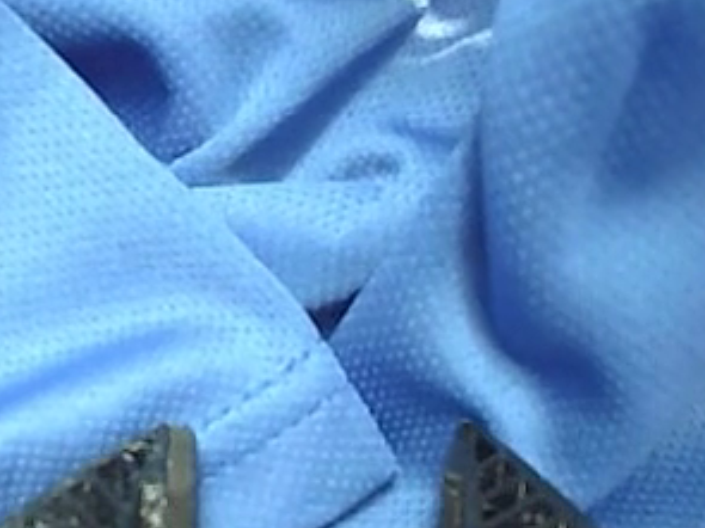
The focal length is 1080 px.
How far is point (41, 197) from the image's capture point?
13.1 centimetres

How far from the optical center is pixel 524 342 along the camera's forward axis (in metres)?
0.13

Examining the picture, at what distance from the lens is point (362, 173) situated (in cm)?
14.5

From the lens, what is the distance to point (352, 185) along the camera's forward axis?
144 mm

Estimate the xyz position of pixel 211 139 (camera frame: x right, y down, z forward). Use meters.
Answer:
(-0.018, -0.016, 0.140)

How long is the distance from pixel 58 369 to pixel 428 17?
67 millimetres

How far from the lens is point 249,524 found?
0.13 metres

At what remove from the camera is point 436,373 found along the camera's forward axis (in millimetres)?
132

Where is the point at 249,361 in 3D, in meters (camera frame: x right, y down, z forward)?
(-0.013, 0.012, 0.133)

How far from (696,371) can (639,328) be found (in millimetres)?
11

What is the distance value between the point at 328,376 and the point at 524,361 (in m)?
0.02

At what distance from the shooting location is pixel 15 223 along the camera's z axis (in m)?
0.13

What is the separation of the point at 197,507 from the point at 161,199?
3.8cm

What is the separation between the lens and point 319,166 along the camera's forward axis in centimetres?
14.5

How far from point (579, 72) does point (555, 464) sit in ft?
0.15

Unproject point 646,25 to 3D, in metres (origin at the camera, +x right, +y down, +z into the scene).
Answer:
(0.029, -0.024, 0.115)

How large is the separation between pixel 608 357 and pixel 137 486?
5.5 centimetres

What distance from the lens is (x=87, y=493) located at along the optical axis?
0.382 feet
